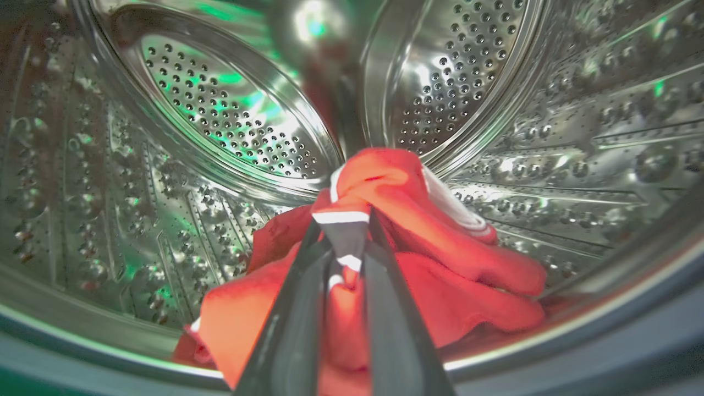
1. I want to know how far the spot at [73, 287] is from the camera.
5.7 inches.
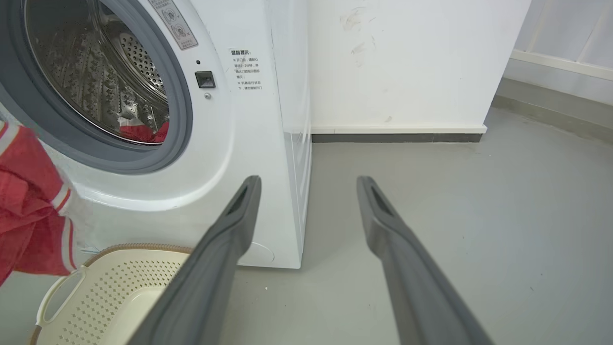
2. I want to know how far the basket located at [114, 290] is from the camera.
21.2 inches.
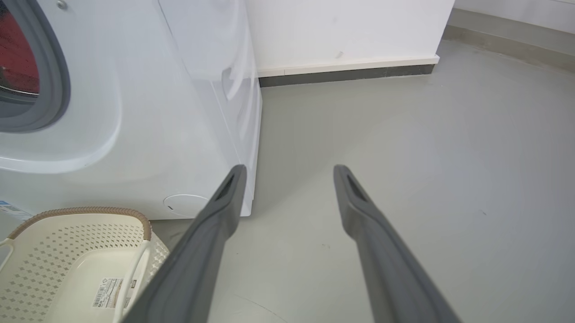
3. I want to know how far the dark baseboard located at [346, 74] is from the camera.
34.5 inches.
